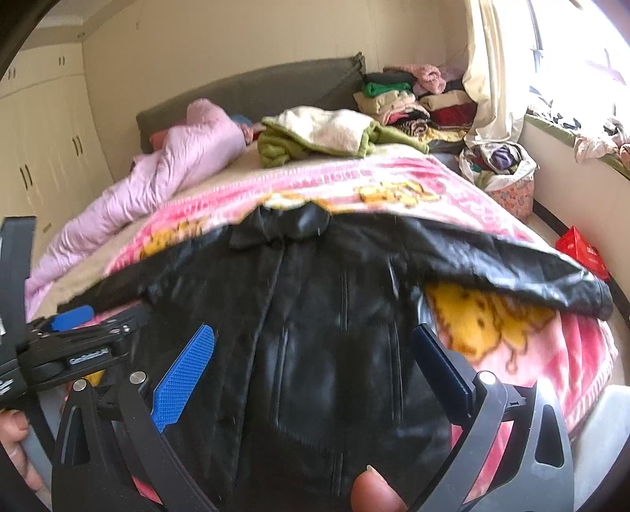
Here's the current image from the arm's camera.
the surface at (x=433, y=211)–the surface at (x=352, y=87) distance = 1794 mm
the surface at (x=433, y=211) distance from viewpoint = 475 mm
the surface at (x=308, y=191) range from camera = 654 mm
larger camera distance the surface at (x=142, y=123) or the surface at (x=358, y=409) = The surface at (x=142, y=123)
camera-to-surface at (x=352, y=87) distance = 1657 mm
dist the surface at (x=192, y=353) to the surface at (x=466, y=123) = 2006 mm
